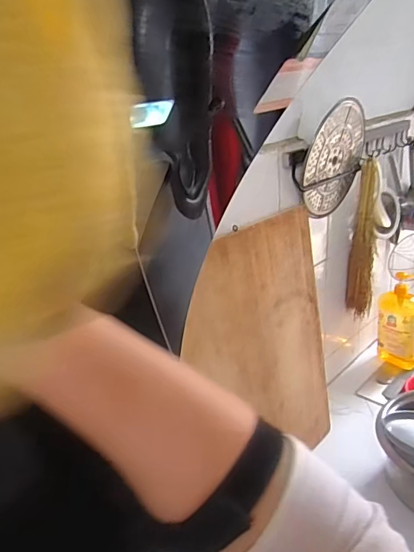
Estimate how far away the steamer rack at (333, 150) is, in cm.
102.8
